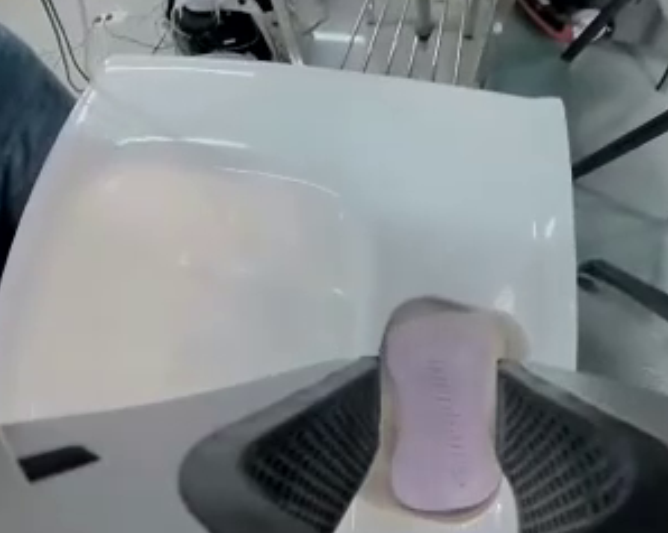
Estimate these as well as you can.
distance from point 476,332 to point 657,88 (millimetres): 1113
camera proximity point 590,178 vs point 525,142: point 525,142
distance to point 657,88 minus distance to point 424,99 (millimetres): 394
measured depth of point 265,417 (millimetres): 83
